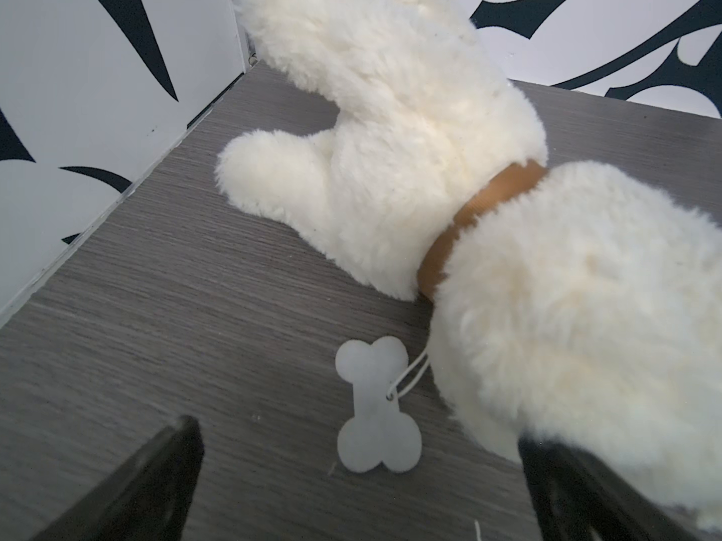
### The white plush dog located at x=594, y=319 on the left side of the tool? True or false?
False

